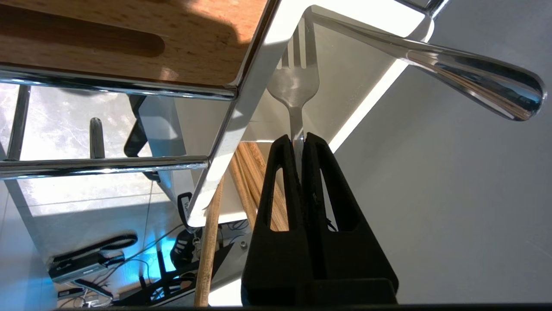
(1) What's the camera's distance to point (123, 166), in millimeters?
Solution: 127
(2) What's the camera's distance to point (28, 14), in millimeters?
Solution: 72
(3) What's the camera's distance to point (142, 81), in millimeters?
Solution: 96
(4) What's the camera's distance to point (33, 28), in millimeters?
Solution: 74
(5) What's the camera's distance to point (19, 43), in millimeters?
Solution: 75
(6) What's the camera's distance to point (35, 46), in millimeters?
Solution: 77
